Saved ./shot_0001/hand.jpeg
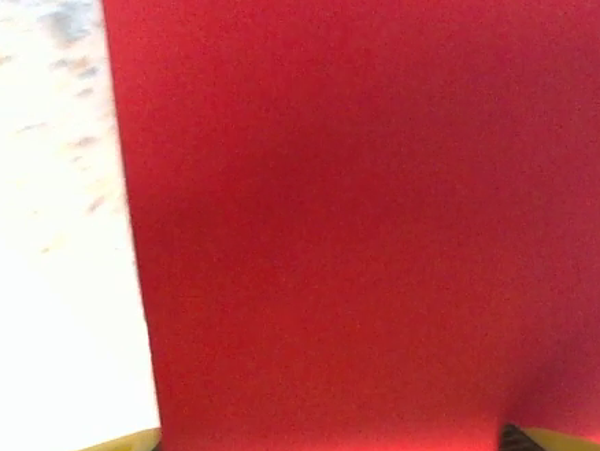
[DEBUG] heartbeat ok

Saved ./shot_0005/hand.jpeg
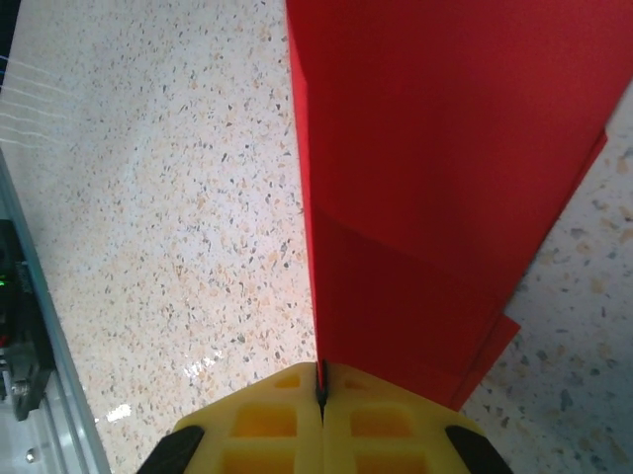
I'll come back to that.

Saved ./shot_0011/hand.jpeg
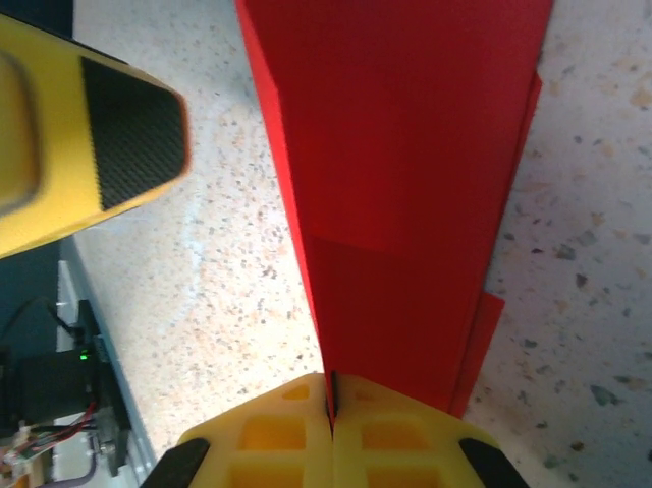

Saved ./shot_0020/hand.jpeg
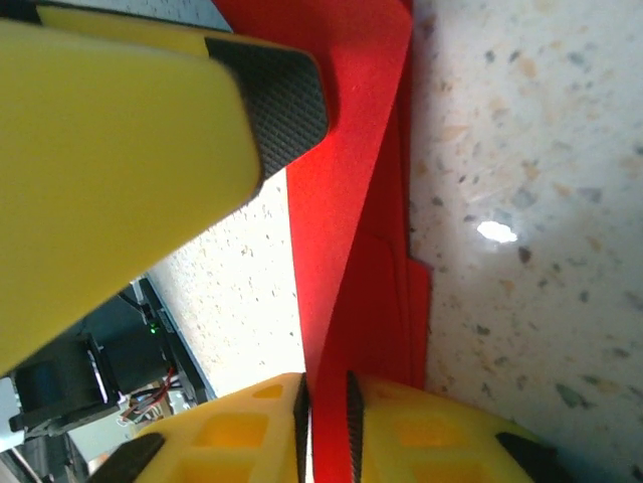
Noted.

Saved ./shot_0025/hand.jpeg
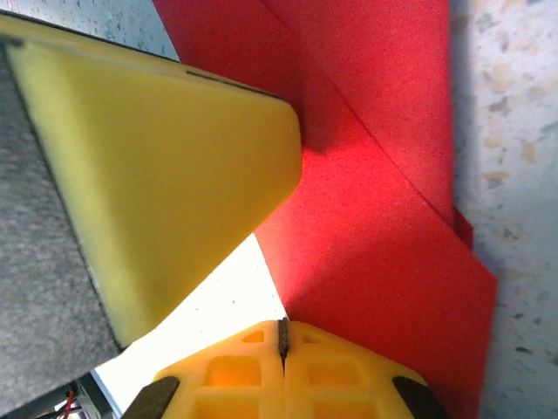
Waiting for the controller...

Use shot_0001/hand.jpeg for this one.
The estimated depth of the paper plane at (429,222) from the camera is 3.3 inches.
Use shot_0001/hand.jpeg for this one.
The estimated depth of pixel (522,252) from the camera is 3.5 inches.
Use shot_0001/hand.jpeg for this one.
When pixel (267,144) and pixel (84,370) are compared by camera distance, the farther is pixel (84,370).
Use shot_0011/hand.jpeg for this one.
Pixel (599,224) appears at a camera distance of 2.8 inches.
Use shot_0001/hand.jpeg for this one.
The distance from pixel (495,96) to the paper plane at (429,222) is 0.8 inches.
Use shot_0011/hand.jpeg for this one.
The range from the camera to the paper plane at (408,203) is 3.7 inches.
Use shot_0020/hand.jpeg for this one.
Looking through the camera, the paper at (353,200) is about 2.9 inches away.
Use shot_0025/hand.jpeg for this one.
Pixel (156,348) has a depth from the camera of 7.0 inches.
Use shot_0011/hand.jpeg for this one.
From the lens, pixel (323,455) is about 2.3 inches away.
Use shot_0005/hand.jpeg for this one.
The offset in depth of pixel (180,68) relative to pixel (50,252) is -4.4 inches.
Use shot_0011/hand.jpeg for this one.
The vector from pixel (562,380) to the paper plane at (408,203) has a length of 1.9 inches.
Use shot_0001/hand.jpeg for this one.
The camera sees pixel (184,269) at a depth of 3.1 inches.
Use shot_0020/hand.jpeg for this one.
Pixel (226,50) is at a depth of 2.8 inches.
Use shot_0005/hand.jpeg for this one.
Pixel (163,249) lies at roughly 7.7 inches from the camera.
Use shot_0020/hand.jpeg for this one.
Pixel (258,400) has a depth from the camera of 2.9 inches.
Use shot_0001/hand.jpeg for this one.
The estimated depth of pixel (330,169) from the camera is 3.1 inches.
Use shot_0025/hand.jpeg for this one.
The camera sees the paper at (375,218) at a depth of 2.5 inches.
